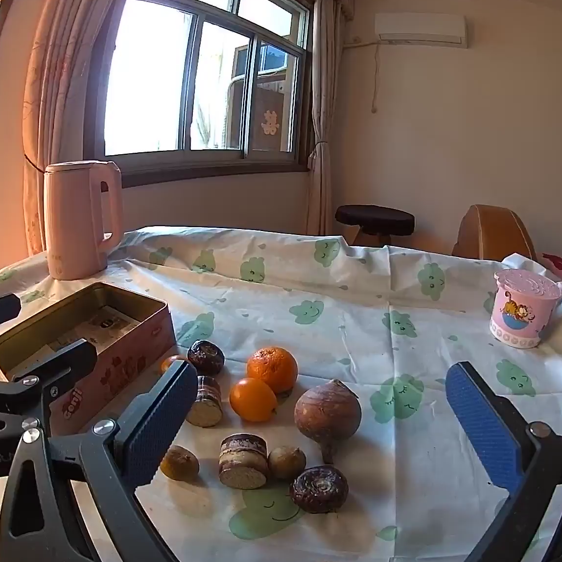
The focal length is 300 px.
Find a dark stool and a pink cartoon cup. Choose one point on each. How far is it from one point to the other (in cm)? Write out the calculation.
Dark stool: pixel (384, 222), depth: about 204.9 cm
Pink cartoon cup: pixel (525, 302), depth: about 31.4 cm
Difference across the image: about 44.4 cm
Depth difference = 204.9 - 31.4 = 173.5 cm
Distance = sqrt(difference across the image^2 + depth difference^2) = sqrt(44.4^2 + 173.5^2) = 179.1 cm
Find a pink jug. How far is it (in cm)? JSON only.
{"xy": [79, 246], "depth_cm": 41.8}
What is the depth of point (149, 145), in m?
1.24
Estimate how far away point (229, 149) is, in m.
1.76
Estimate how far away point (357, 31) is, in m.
2.07
